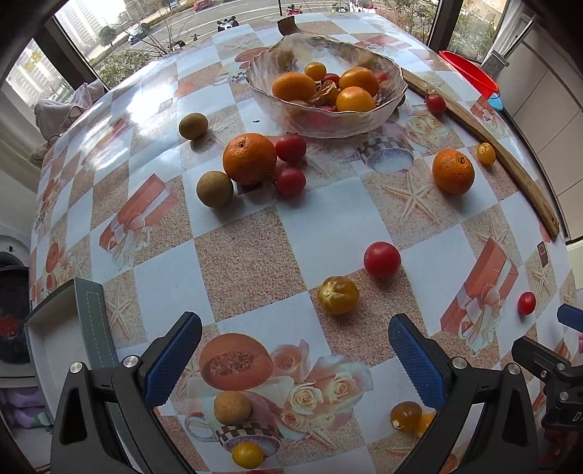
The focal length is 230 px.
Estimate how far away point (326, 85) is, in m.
0.15
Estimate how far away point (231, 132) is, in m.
0.18
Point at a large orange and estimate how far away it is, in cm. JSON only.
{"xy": [250, 163], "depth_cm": 13.7}
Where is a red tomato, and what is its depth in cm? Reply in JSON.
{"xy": [382, 260], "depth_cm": 12.5}
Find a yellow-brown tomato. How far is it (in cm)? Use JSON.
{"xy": [338, 294], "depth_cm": 12.0}
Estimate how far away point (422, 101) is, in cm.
17.5
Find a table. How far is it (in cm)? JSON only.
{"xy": [328, 219], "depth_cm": 15.1}
